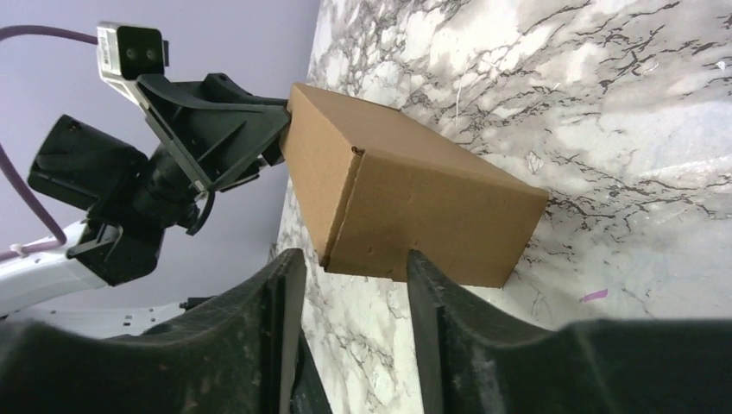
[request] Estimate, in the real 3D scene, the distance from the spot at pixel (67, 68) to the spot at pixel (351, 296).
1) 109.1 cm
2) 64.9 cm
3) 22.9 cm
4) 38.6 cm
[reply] 2) 64.9 cm
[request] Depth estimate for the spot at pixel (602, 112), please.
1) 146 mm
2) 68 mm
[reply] 1) 146 mm
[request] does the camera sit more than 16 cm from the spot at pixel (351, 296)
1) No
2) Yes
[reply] 2) Yes
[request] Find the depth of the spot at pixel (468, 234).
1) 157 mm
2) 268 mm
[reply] 1) 157 mm
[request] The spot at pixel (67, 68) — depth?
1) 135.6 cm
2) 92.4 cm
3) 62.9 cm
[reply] 3) 62.9 cm
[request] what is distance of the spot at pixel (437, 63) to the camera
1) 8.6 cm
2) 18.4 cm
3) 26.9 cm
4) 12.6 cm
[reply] 3) 26.9 cm
